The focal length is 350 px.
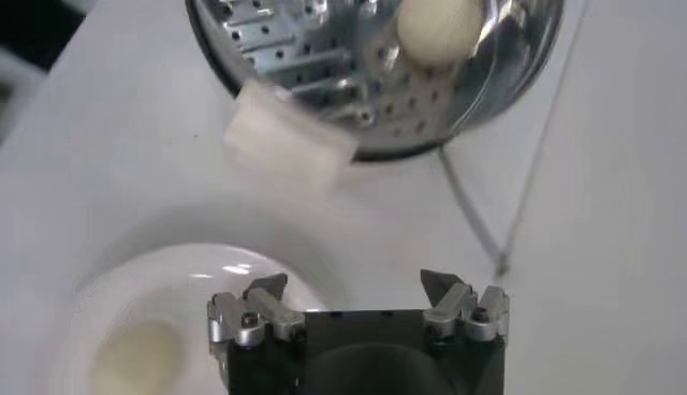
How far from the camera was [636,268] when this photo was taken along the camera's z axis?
0.562 metres

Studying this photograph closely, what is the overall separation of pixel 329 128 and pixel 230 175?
0.216 metres

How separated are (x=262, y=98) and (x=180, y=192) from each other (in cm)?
22.3

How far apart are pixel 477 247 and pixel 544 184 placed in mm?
155

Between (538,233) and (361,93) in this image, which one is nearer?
(361,93)

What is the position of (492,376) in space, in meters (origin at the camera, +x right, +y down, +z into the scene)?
(0.055, 0.065, 0.133)

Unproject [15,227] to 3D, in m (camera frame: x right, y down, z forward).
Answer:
(-0.338, 0.024, 0.359)

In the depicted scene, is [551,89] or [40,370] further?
[551,89]

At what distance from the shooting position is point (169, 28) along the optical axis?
415 millimetres

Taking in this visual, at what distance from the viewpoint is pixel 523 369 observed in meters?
0.493

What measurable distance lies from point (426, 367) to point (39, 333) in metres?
0.415

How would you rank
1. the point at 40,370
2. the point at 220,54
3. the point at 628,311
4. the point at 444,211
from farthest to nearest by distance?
1. the point at 628,311
2. the point at 444,211
3. the point at 40,370
4. the point at 220,54

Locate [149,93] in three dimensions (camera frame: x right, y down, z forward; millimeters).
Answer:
(-226, -126, 404)

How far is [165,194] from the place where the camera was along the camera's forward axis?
399 millimetres

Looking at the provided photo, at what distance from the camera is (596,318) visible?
1.748 feet

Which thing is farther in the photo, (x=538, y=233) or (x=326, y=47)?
(x=538, y=233)

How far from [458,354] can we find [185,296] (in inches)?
13.03

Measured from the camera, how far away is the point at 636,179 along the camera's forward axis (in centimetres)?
58.3

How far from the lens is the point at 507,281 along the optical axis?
501 mm

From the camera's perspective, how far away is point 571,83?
566 mm

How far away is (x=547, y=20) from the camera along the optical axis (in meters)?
0.274

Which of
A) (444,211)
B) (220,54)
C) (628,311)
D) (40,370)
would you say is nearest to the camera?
(220,54)

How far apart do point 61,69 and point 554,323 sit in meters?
0.708
